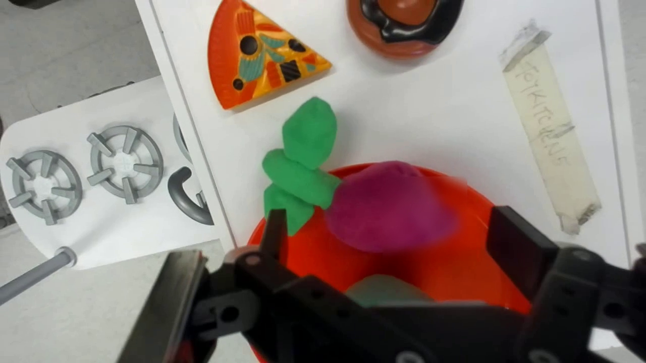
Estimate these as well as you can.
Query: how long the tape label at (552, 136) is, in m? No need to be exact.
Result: 0.12 m.
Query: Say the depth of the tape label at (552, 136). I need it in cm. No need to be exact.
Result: 22 cm.
